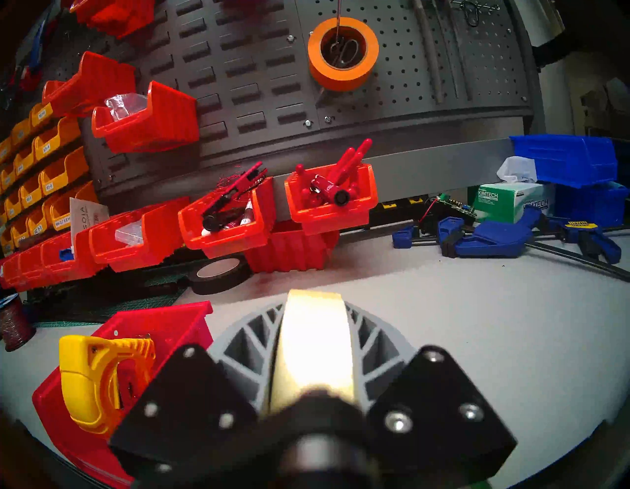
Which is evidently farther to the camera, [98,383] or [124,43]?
[124,43]

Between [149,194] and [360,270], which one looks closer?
[360,270]

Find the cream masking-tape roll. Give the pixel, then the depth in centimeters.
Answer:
(315,341), 9.0 centimeters

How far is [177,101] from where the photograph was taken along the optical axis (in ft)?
1.09

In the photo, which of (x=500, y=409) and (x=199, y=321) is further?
(x=199, y=321)

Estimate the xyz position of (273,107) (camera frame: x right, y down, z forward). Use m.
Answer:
(-0.065, -0.240, 0.408)

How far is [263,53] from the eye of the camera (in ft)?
1.24

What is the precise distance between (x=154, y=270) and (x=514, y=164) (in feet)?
2.66

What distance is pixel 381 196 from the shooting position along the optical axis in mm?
427

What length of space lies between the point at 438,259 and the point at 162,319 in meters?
0.35

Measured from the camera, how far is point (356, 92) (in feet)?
1.31

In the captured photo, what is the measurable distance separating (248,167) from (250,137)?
0.06 meters

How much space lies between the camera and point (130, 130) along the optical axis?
0.27 meters

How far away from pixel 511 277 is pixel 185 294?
0.49 meters

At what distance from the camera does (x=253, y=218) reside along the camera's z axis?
1.070 ft

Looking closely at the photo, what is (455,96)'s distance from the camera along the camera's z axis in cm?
38.7

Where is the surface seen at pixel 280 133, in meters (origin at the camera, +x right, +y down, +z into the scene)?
(-0.054, -0.197, 0.422)

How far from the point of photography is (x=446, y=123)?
427mm
